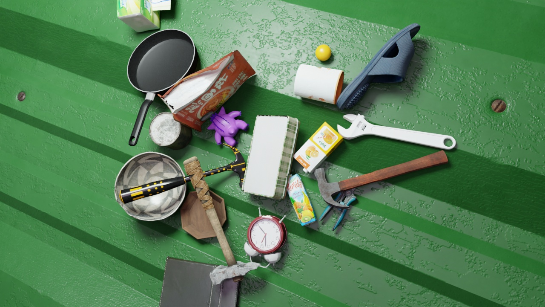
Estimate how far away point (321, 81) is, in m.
0.922
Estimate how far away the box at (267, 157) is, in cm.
96.9
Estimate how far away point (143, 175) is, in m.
0.990
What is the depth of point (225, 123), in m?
0.993
